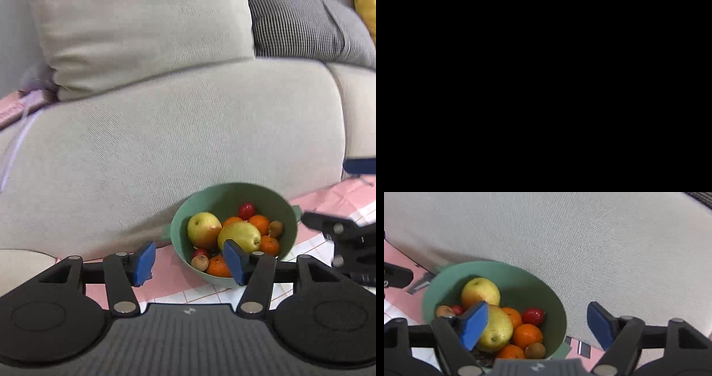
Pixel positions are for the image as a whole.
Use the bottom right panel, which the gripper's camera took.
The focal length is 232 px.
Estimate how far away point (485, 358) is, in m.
0.276
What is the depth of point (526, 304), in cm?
37.0
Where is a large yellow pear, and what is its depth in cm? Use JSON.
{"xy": [497, 328], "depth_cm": 26.8}
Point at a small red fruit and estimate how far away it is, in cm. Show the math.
Pixel: (533, 316)
Endpoints: (522, 314), (544, 319)
Size in the image = √((544 - 522)² + (319 - 314)²) = 23 px
True size ≈ 3.5 cm
Depth = focal length × true size / size in the image = 232 × 3.5 / 23 = 35.3 cm
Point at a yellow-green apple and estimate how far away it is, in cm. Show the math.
Pixel: (480, 291)
Endpoints: (460, 294), (499, 290)
Size in the image = √((499 - 460)² + (294 - 290)²) = 39 px
True size ≈ 5.9 cm
Depth = focal length × true size / size in the image = 232 × 5.9 / 39 = 35.1 cm
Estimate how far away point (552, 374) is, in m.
0.055
